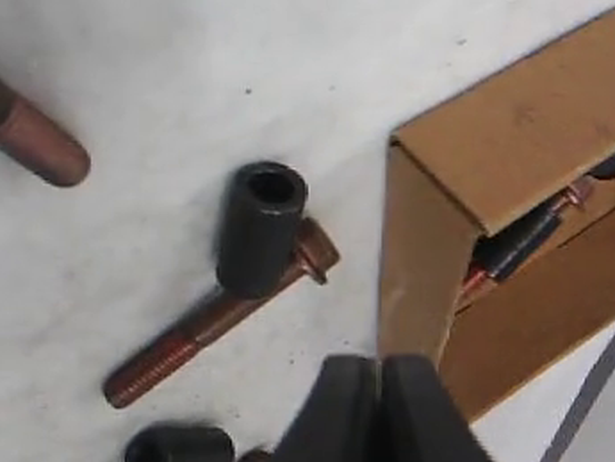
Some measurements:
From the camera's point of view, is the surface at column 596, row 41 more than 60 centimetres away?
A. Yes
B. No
B. No
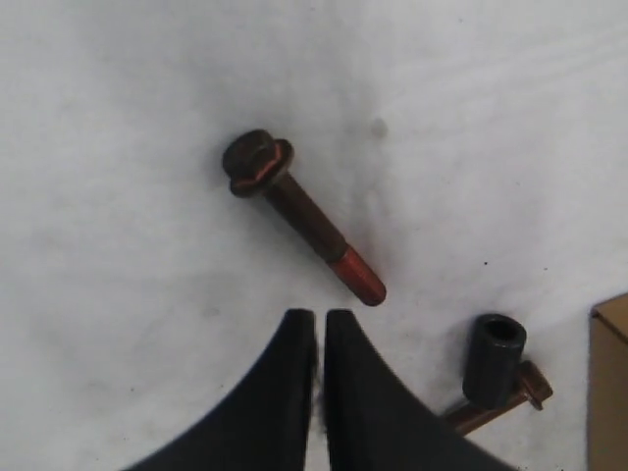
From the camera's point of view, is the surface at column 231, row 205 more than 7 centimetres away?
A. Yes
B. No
A. Yes
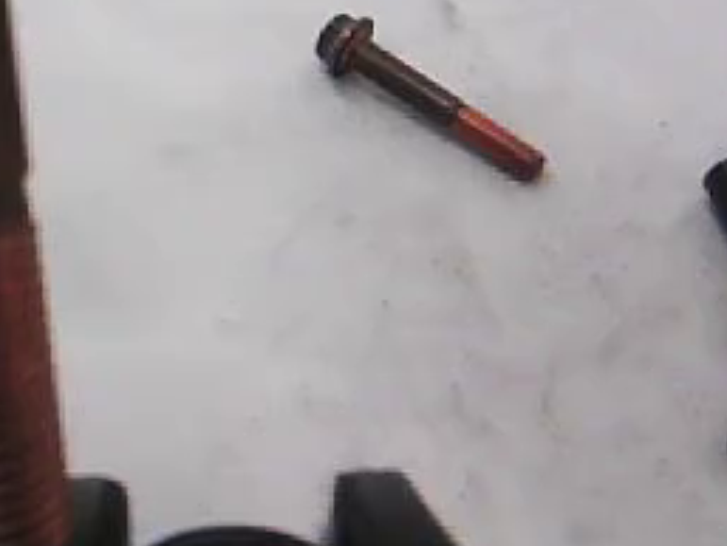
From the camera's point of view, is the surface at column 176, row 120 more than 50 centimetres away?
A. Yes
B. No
B. No
